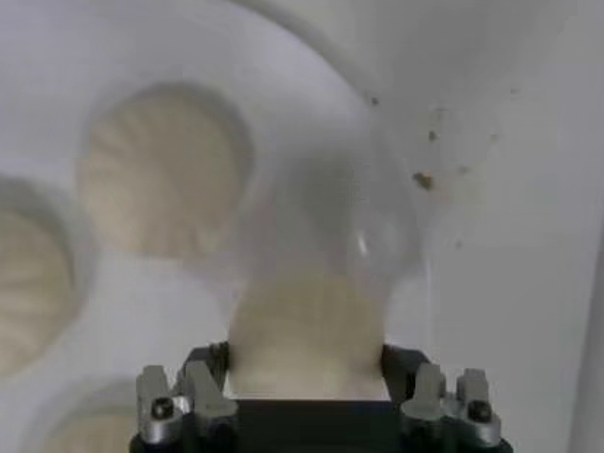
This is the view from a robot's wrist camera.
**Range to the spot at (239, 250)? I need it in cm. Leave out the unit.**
26.7

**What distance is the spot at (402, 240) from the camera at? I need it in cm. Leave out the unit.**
28.3

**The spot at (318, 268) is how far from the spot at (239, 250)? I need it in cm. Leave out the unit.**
4.7

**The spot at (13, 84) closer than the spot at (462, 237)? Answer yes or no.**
Yes.

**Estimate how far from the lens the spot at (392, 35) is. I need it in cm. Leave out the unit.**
30.4

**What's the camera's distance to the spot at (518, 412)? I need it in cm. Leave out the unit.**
33.4

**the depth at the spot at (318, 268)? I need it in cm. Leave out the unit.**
27.9

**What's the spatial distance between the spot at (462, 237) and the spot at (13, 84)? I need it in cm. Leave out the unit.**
27.2

